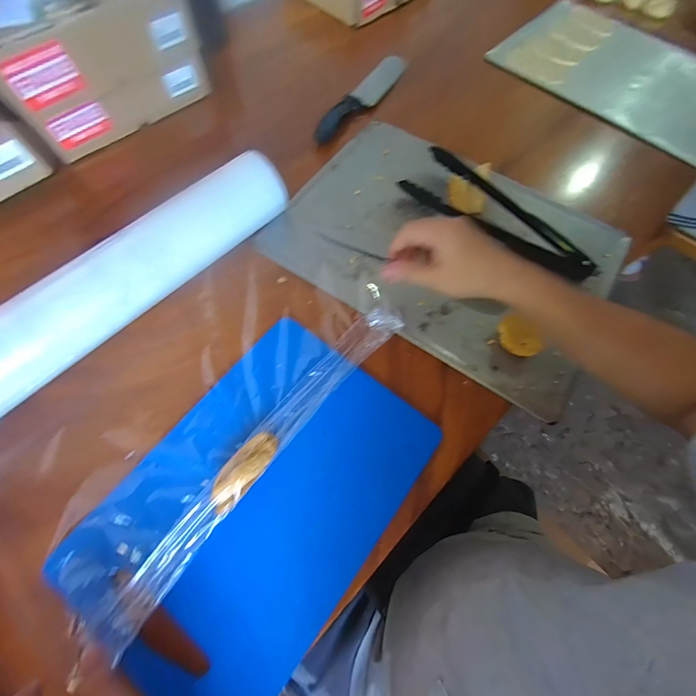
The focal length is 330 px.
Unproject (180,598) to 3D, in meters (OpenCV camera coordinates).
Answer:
(-0.150, 0.225, 0.295)

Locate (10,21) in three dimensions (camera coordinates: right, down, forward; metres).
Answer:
(-0.393, -0.381, 0.384)

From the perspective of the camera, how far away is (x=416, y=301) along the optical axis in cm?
43.0

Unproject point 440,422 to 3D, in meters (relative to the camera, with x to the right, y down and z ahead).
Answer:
(0.104, 0.084, 0.373)

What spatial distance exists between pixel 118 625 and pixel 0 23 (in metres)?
0.66

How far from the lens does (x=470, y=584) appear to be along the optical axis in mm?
328

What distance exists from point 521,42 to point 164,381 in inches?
37.19

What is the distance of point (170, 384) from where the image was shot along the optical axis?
375 millimetres

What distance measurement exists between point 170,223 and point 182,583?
0.36 metres

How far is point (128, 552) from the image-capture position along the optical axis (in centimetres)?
30.8

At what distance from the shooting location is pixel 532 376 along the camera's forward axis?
1.301 feet

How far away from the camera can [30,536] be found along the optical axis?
32.1cm

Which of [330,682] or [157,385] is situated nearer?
[157,385]

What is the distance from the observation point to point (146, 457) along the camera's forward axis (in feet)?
1.13

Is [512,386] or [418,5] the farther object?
[418,5]

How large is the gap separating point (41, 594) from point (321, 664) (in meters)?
0.34

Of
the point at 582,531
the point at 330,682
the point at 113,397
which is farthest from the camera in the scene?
the point at 582,531

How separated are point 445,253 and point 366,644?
0.51 meters

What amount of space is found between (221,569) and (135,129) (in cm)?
65.8

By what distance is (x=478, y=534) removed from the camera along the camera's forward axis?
0.44 meters

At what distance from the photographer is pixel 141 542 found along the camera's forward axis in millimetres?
313

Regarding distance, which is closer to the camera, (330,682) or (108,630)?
(108,630)

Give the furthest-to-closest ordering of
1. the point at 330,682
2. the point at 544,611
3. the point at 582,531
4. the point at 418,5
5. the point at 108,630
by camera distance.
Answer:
the point at 582,531 → the point at 418,5 → the point at 330,682 → the point at 108,630 → the point at 544,611
